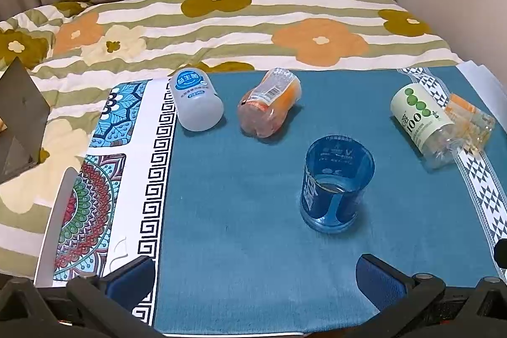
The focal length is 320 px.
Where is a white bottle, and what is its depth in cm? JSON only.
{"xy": [196, 99], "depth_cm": 37.5}
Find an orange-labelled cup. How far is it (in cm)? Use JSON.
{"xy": [270, 100], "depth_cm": 36.7}
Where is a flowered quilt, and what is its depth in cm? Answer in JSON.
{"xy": [262, 16], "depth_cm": 93.2}
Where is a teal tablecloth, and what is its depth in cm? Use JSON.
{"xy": [245, 239], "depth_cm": 33.3}
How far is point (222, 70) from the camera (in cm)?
80.3
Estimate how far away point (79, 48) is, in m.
0.918
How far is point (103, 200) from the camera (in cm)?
36.4
